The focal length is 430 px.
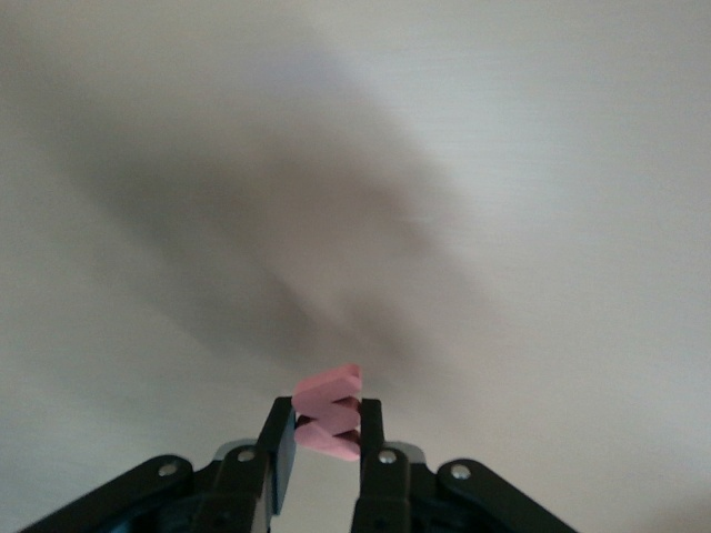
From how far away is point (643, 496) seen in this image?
195 mm

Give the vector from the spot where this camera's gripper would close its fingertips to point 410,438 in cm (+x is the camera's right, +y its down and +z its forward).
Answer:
(3.4, 1.5, 2.4)

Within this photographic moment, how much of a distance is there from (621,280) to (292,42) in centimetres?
15.0

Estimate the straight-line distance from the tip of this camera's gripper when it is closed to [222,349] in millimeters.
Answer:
53

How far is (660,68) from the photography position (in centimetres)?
14.5

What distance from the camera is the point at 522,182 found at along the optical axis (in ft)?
0.51

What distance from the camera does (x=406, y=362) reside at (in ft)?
0.58

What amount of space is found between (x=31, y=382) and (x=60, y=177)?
0.09m

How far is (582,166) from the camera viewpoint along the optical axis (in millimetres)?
154

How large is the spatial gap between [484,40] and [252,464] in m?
0.15

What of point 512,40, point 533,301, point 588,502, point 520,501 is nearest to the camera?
point 520,501

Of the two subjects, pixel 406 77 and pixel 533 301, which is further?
pixel 533 301

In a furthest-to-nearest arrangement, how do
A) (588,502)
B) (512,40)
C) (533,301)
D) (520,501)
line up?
(588,502) → (533,301) → (512,40) → (520,501)

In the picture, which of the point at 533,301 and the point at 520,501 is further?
the point at 533,301

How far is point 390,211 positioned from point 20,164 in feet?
0.45

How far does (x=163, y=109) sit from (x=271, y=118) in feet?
0.12

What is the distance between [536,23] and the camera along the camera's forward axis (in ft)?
0.46

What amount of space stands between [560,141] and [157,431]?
201 mm

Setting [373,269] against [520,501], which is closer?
[520,501]

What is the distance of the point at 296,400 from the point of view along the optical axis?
0.15 meters

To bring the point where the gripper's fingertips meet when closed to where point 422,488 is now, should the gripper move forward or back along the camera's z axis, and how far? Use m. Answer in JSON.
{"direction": "back", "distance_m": 0.053}

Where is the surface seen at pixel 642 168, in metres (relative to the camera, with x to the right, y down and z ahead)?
(0.103, -0.036, 0.154)

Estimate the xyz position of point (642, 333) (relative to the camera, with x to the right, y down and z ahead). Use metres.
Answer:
(0.115, 0.027, 0.172)

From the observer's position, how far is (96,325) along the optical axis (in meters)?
0.17

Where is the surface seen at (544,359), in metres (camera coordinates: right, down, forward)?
(0.077, 0.037, 0.176)

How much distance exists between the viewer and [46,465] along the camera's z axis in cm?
19.3

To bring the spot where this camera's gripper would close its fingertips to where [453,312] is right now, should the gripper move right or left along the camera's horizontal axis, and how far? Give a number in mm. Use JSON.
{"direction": "right", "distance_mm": 49}
